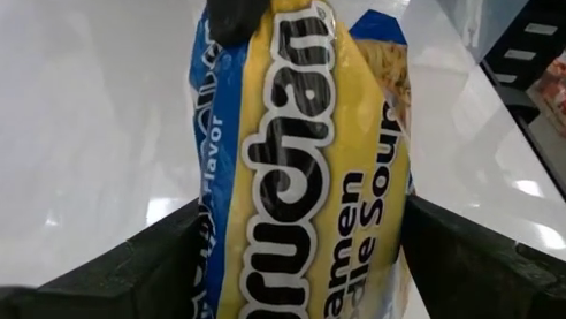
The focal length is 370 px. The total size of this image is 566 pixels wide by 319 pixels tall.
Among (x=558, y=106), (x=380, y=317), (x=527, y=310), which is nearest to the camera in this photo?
(x=527, y=310)

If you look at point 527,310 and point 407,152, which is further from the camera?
point 407,152

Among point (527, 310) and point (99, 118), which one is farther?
point (99, 118)

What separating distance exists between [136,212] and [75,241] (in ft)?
0.114

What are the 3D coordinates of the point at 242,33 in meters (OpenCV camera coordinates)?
(-0.008, -0.025, 0.075)

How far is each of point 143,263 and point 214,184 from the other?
0.071 feet

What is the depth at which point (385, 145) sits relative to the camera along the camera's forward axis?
8.8cm

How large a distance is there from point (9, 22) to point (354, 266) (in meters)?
0.357

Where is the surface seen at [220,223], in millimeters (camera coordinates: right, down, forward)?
(-13, 14, 79)

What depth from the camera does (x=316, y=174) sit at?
78 mm

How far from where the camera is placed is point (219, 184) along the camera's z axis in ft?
0.261

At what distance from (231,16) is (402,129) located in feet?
0.157

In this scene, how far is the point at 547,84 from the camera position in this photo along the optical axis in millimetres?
1813

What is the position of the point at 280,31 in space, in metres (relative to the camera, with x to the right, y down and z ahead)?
(-0.001, -0.026, 0.077)

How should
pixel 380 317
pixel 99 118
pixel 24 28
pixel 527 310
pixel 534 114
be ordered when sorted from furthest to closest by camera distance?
pixel 534 114 → pixel 24 28 → pixel 99 118 → pixel 380 317 → pixel 527 310

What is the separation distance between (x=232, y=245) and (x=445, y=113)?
294 mm

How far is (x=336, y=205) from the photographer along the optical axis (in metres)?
0.081

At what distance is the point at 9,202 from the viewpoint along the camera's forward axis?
0.210 m

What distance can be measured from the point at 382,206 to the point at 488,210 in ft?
0.696

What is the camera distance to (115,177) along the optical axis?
231 mm

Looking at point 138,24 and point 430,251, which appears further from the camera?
point 138,24

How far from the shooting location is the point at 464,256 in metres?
0.077

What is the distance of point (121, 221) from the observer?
0.214m
